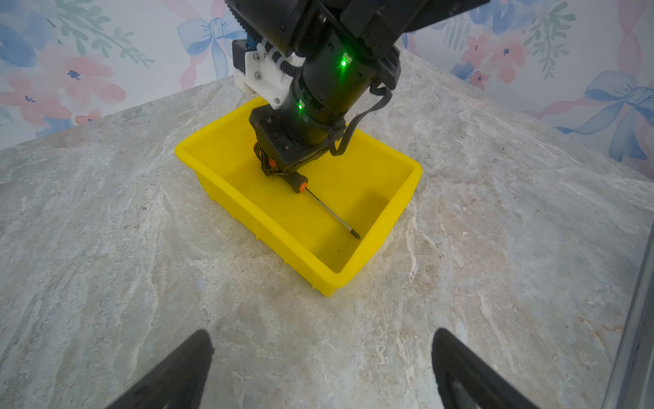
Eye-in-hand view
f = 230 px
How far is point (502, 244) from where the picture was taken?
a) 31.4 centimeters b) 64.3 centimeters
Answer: a)
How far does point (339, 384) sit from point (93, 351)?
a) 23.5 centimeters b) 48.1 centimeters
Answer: a)
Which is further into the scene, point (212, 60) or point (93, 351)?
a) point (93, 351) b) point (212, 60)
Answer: b)
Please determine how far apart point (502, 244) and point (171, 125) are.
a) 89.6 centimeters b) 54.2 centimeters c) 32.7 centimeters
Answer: b)
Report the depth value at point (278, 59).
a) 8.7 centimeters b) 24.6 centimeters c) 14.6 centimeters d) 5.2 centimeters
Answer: b)
